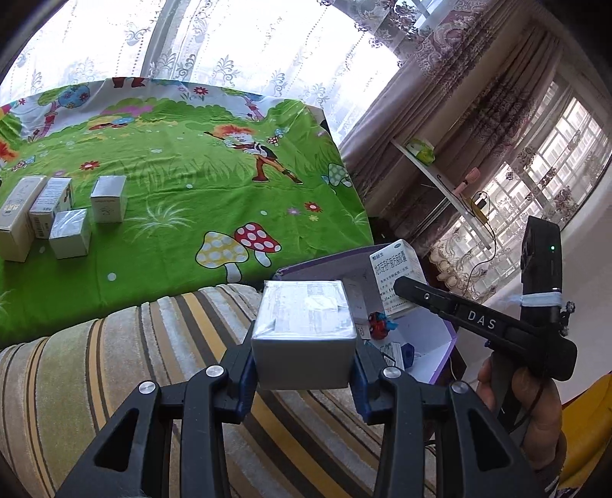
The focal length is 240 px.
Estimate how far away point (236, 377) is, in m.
0.07
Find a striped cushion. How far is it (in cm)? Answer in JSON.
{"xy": [305, 443], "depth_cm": 10.1}
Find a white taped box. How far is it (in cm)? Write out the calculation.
Pixel: (305, 336)
Endpoints: (252, 335), (356, 334)
Apparent size = √((356 - 252)² + (335 - 334)²) = 104 px
Physical size ≈ 3.9 cm
Distance = focal length · physical size / apparent size = 240 · 3.9 / 104 = 9.0 cm
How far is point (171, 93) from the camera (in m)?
0.44
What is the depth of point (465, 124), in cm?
108.0
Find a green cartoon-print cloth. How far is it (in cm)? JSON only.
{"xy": [239, 189], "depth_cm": 35.1}
